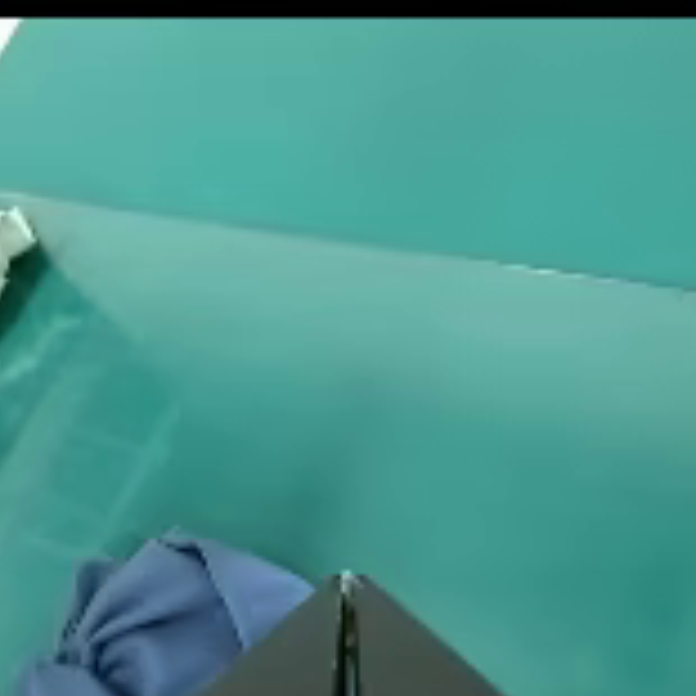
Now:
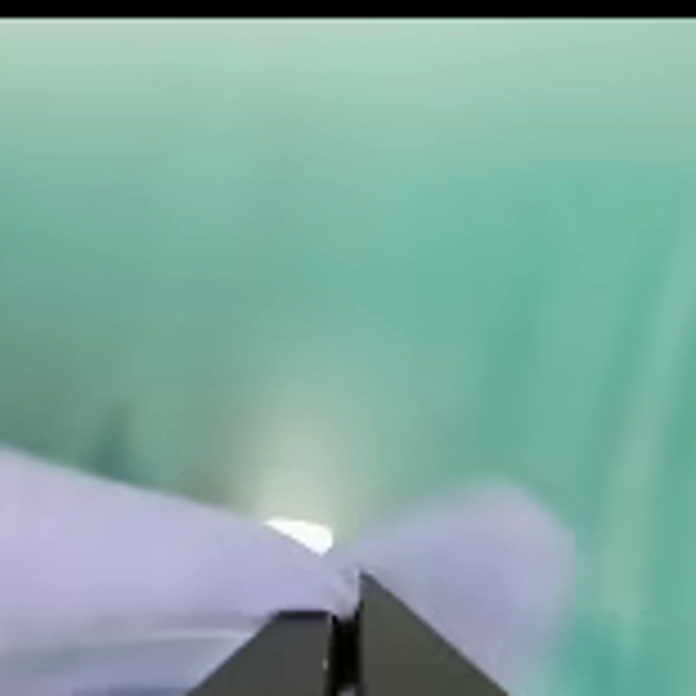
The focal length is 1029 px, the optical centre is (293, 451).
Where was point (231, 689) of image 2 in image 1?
on the gripper
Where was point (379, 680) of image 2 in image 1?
on the gripper
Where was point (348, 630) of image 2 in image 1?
on the gripper
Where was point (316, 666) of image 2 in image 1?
on the gripper
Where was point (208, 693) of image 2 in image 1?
on the gripper
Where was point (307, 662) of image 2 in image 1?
on the gripper
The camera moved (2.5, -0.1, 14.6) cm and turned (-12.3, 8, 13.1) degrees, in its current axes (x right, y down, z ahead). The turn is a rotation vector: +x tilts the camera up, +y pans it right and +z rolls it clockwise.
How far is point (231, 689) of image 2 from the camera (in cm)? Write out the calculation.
Match in image 1: it moves with the camera, so can't triangulate
Estimated depth ≈ 12.2 cm
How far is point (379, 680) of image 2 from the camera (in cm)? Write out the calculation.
Match in image 1: it moves with the camera, so can't triangulate
Estimated depth ≈ 12.6 cm
